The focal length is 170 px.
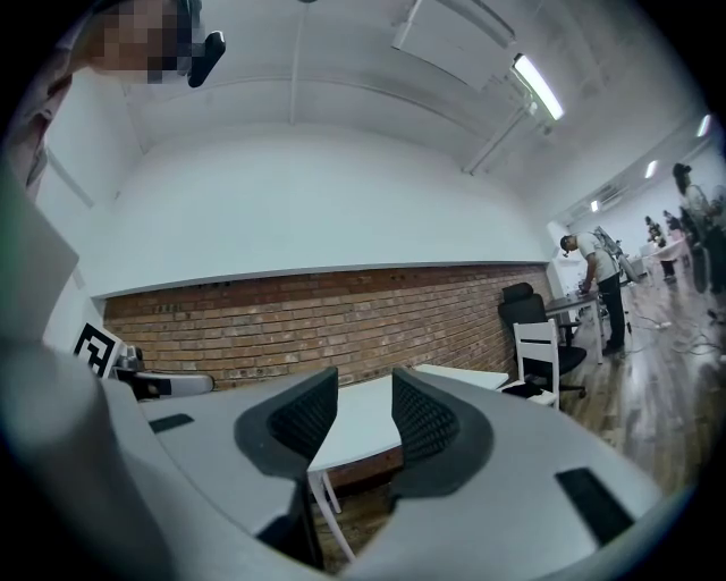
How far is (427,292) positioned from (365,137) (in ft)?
5.547

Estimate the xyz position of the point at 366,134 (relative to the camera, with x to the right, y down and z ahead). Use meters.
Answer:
(0.022, -1.672, 1.496)

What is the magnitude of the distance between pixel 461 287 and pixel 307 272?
123.0cm

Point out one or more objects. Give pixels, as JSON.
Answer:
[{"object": "white chair", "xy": [541, 354]}]

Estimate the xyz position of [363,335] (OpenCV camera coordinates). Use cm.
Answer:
(-0.8, 28.7, 101.5)

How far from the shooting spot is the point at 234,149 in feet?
3.257

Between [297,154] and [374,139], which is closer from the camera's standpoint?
[297,154]

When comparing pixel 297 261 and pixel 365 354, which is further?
pixel 365 354

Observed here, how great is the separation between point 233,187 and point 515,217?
3392mm

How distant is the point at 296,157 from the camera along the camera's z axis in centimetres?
112.6

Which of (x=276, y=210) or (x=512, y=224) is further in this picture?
(x=512, y=224)

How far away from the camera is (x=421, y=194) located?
4.525ft

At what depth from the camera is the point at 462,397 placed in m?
0.064

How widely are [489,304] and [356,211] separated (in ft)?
4.749

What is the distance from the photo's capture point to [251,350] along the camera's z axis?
2.654 ft

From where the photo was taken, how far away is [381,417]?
0.492 m

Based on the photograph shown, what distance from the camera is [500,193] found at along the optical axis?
6.844 feet

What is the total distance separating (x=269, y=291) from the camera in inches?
36.88
